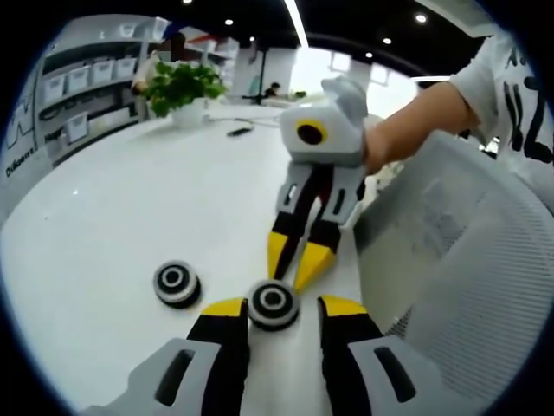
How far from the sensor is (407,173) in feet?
0.65

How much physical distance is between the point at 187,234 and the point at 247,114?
3.181ft

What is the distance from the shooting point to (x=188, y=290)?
0.12m

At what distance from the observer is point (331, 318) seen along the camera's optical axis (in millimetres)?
80

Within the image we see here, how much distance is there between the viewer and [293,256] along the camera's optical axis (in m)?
0.19

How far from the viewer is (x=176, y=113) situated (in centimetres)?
57.1

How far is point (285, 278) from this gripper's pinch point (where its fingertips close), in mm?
55

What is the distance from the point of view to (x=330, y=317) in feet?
0.27

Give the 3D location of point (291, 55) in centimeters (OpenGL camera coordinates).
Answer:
(23.7, 378.9, -322.2)

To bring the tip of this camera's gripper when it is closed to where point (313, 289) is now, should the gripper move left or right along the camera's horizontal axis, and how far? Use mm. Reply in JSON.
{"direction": "right", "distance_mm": 27}

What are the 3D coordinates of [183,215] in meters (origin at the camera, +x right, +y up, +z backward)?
(-0.128, -0.003, -0.219)

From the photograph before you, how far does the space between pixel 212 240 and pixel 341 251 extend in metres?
0.15

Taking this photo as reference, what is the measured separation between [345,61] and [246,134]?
4.74m

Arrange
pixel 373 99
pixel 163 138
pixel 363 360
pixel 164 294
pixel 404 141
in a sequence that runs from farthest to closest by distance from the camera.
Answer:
pixel 373 99
pixel 163 138
pixel 404 141
pixel 164 294
pixel 363 360

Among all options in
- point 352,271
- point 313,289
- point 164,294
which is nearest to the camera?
point 164,294

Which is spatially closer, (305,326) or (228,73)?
(305,326)

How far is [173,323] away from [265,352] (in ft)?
0.26

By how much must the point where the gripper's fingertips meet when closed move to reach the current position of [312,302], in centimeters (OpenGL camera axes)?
(2.4, -2.2, -3.6)

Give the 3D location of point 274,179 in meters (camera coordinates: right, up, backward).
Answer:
(-0.012, 0.059, -0.325)

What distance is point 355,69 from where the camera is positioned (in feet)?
10.84

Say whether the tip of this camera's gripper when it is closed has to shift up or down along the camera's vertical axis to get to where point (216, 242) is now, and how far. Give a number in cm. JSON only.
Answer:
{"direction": "up", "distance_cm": 2.6}

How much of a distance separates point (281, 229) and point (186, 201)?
0.524ft

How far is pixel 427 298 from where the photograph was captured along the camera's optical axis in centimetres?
12.4

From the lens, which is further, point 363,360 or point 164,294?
point 164,294

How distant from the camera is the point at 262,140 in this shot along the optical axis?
521 millimetres

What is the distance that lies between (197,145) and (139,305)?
17.45 inches

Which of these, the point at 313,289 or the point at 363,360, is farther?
the point at 313,289
